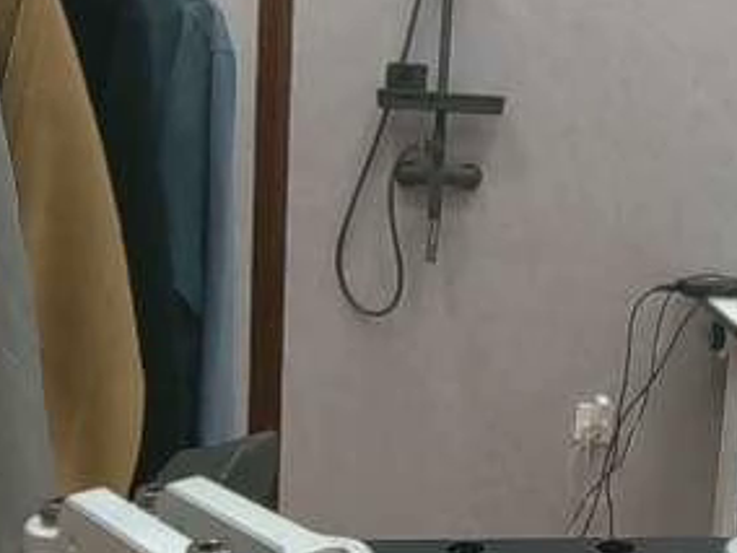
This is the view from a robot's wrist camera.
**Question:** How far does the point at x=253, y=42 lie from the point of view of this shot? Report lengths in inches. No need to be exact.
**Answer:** 92 in

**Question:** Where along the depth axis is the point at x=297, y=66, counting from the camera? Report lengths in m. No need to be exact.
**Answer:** 2.34 m

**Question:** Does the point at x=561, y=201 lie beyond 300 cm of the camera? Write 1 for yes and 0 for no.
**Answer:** 0

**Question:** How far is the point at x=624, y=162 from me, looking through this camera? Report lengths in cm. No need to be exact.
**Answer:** 229 cm

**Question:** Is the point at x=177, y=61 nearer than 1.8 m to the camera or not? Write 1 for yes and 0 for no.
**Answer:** 1

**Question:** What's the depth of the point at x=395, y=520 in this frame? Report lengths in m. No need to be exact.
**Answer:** 2.46 m

